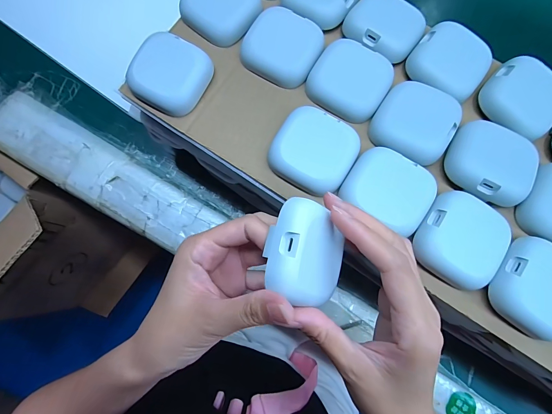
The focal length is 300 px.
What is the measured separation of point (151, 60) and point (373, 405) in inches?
12.00

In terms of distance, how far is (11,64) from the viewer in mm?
409

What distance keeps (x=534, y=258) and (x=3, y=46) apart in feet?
2.178

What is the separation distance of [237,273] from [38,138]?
34.7cm

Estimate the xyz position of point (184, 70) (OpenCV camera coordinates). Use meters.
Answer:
(-0.077, -0.115, 0.250)

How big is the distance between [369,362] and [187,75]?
254 millimetres

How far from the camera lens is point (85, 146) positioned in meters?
0.378

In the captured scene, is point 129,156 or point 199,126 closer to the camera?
point 199,126

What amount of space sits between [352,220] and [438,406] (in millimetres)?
289

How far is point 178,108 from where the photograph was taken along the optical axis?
0.260 m

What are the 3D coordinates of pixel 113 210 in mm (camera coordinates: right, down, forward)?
(-202, 5, 369)

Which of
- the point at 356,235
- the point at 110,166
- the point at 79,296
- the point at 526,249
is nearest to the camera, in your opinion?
the point at 356,235

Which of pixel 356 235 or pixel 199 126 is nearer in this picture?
pixel 356 235

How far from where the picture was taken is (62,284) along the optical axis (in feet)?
1.969

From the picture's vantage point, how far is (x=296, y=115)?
0.798ft

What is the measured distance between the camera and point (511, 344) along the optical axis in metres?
0.231

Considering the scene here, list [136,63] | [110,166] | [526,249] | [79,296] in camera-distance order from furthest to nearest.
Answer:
[79,296], [110,166], [136,63], [526,249]

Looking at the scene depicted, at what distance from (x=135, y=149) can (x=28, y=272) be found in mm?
316

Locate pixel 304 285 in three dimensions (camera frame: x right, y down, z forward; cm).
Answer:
(1.7, 4.7, 17.8)

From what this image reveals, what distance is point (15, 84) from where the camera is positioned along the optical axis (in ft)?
1.324

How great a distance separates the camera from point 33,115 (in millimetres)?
389

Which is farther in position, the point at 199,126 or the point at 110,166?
the point at 110,166

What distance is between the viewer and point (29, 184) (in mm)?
415
